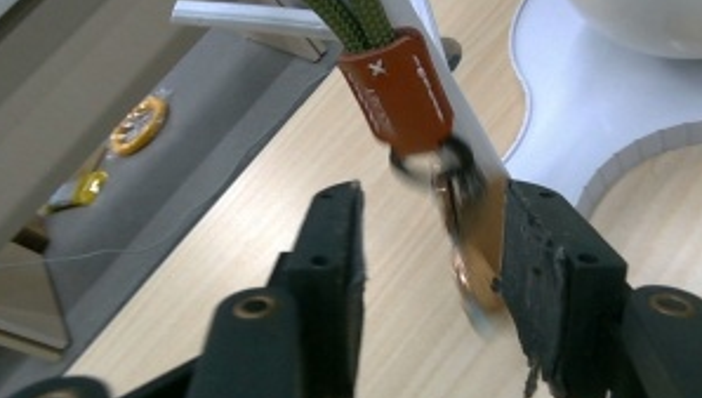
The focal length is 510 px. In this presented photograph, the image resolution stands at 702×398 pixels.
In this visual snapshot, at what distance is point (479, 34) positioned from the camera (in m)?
0.321

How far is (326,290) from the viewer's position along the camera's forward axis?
7.5cm

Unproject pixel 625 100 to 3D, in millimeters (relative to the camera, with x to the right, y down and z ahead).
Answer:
(125, -45, 221)

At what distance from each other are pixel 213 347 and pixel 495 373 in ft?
0.563

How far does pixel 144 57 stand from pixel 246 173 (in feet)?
2.782

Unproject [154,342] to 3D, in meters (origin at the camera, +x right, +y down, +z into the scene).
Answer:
(-0.122, 0.090, 0.333)

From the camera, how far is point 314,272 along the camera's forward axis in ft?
0.246

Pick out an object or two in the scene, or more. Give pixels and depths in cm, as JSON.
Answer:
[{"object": "bronze key", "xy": [477, 250], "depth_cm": 17.9}, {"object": "orange tag", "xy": [401, 88], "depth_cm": 14.1}]

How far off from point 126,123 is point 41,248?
0.540 meters

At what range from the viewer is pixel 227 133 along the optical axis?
1679mm

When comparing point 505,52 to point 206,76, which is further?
point 206,76

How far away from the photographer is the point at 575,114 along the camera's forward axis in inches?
9.18

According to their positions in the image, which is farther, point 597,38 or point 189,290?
point 189,290

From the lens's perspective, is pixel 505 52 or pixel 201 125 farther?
pixel 201 125

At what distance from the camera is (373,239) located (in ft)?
0.919

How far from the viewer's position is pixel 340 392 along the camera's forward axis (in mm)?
79

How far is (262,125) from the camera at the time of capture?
5.221ft

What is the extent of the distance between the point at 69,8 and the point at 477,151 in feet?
3.404
